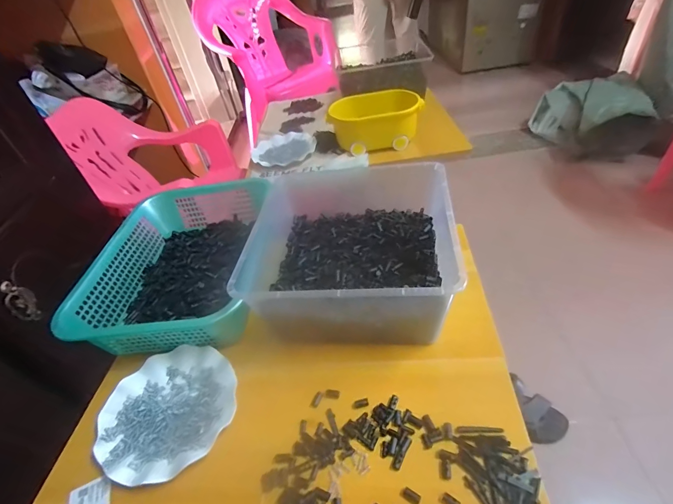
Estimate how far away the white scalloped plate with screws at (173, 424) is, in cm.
49.4
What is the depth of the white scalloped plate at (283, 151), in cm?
103.7
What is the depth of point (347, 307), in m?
0.508
